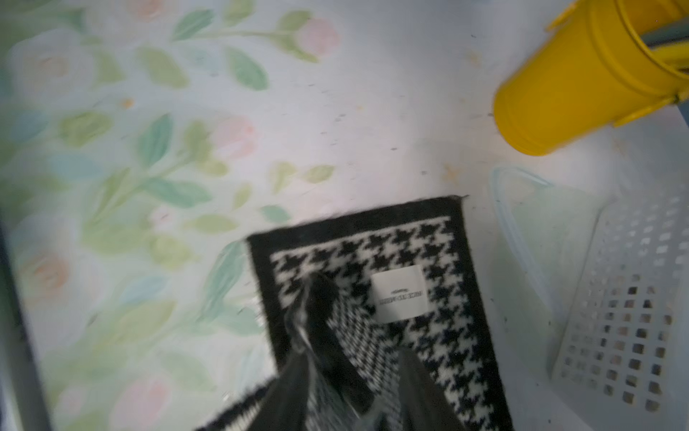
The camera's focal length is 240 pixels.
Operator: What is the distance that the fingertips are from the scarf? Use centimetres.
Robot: Approximately 16.4 cm.
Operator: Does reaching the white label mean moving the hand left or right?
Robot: Right.
